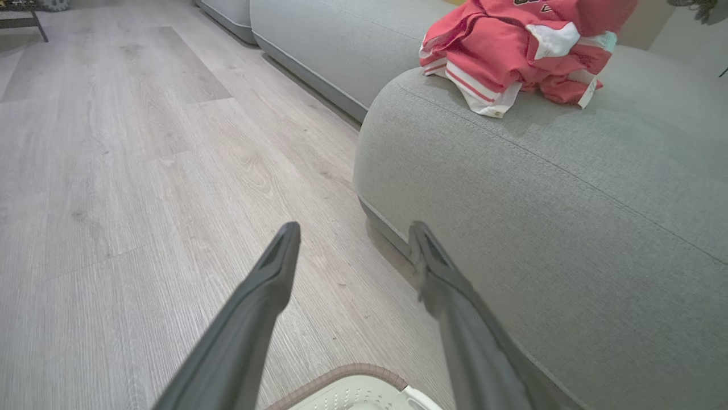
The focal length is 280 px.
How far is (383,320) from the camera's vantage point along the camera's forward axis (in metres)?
0.500

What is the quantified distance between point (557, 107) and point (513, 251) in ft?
0.643

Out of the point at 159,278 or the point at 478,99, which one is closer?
the point at 478,99

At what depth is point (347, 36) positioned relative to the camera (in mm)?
848

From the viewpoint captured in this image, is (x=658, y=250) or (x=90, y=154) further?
(x=90, y=154)

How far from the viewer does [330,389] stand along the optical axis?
302mm

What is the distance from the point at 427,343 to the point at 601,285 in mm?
295

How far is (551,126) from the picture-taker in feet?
1.088

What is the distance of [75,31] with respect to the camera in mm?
1550

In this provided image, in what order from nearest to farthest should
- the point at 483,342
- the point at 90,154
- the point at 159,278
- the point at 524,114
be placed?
the point at 483,342
the point at 524,114
the point at 159,278
the point at 90,154

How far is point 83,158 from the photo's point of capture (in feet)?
2.401

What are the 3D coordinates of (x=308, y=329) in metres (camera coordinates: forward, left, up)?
(0.474, 0.091, -0.231)

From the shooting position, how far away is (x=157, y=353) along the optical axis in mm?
417

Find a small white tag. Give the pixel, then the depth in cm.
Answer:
[588, 94], 34.2 cm

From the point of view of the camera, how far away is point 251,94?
3.687ft

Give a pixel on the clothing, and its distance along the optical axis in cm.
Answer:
(500, 56), 31.2 cm

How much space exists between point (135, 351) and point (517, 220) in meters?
0.583

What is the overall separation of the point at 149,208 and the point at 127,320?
0.274 m

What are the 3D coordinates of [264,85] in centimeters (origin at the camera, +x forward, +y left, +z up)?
(120.5, 42.3, 47.7)
